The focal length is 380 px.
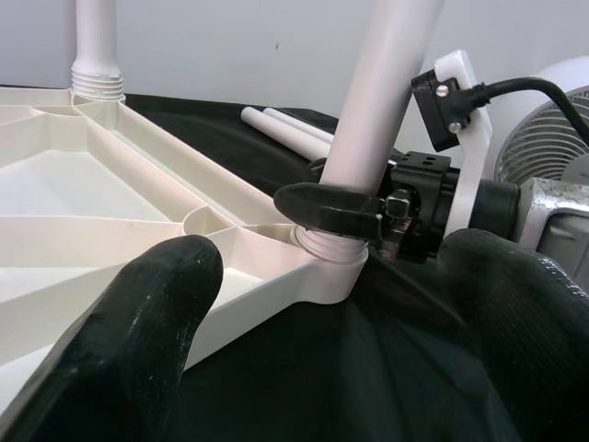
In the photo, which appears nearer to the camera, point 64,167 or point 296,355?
point 296,355

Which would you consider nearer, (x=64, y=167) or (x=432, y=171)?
(x=432, y=171)

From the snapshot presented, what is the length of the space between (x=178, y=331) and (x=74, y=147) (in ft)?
1.05

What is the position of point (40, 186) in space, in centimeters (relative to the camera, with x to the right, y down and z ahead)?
(-18.8, -2.6, 26.9)

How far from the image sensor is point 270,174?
1.402 ft

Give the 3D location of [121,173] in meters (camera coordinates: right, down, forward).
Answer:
(-0.142, -0.039, 0.298)

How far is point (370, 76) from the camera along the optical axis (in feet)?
0.67

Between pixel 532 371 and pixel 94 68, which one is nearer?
pixel 532 371

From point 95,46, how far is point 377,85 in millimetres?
312

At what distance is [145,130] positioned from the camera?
1.135ft

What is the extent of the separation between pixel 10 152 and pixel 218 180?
161 millimetres

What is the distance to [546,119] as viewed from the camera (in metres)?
0.49

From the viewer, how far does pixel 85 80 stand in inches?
14.43

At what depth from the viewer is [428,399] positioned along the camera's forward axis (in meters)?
0.20

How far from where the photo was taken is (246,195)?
277mm

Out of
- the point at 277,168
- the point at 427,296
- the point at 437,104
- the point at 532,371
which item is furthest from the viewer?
the point at 277,168

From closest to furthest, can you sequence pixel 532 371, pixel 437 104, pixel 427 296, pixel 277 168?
1. pixel 532 371
2. pixel 437 104
3. pixel 427 296
4. pixel 277 168

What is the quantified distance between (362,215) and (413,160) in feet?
0.16

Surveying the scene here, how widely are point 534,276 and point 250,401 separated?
146mm

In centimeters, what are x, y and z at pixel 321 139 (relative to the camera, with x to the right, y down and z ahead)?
(3.0, -10.8, 48.7)

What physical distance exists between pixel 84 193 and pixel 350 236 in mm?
198

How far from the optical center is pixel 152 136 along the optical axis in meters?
0.34

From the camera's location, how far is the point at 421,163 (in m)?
0.21
